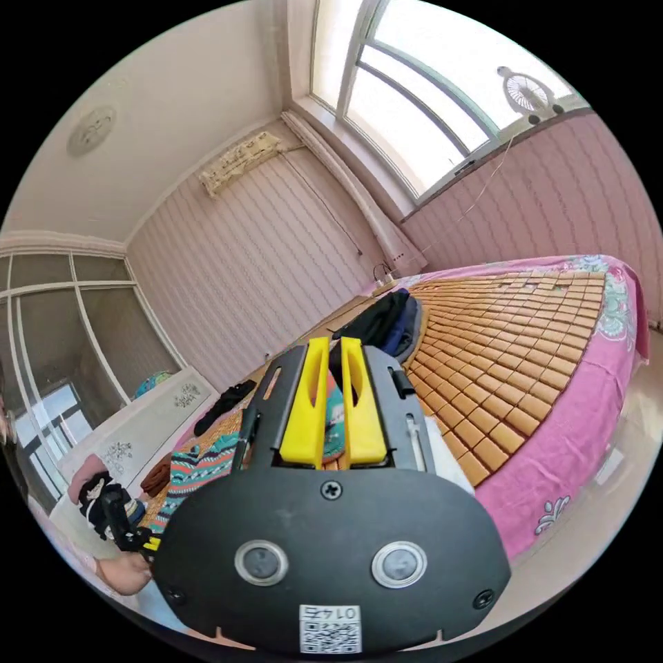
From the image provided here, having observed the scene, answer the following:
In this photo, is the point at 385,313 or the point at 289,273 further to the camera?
the point at 289,273

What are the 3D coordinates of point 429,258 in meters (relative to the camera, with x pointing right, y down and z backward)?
(0.952, -0.790, -1.686)

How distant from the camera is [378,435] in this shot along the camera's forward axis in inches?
2.52

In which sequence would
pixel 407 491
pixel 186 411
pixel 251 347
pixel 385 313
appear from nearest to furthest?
pixel 407 491 → pixel 385 313 → pixel 186 411 → pixel 251 347

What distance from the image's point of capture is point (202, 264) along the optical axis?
1.89 m

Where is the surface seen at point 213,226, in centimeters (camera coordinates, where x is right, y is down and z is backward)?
(-141.6, -131.0, -179.3)

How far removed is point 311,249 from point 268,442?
7.255 ft

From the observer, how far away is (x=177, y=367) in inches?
80.24

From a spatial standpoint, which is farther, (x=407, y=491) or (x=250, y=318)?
(x=250, y=318)

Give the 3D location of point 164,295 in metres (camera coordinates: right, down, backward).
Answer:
(-2.164, -0.555, -1.885)

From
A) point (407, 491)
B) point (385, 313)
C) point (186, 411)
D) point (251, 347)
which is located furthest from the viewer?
point (251, 347)

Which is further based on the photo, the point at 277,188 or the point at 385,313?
the point at 277,188

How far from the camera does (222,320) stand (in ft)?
6.87

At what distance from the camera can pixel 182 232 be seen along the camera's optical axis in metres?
1.74

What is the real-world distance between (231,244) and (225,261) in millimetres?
201

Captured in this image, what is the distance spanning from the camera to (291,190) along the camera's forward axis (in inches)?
70.54

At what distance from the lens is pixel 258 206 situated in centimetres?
180.8

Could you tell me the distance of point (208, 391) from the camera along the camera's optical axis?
209.3 centimetres

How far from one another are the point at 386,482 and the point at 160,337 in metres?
2.92

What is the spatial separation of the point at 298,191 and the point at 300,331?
162.7cm

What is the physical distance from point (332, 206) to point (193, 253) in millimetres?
1738

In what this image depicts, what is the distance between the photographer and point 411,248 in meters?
1.78

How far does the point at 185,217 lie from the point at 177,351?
172.5cm
